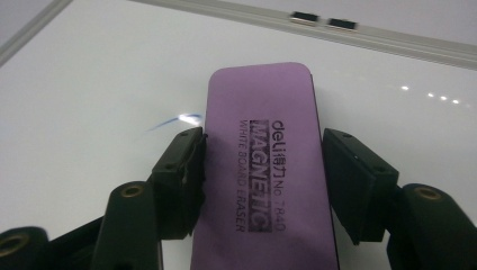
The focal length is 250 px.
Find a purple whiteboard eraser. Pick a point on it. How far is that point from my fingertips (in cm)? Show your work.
Where the fingertips would meet: at (257, 149), depth ≈ 11.2 cm
Purple whiteboard eraser: at (263, 227), depth ≈ 7.8 cm
Forward = object depth - fingertip depth = 7.8 - 11.2 = -3.4 cm
Right of the fingertips ≈ -0.1 cm
Down from the fingertips ≈ 2.3 cm
Distance = √(forward² + right² + down²) = √((-3.4)² + (-0.1)² + 2.3²) = 4.1 cm
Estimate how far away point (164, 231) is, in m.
0.07
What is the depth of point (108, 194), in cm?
13.3
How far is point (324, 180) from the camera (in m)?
0.08
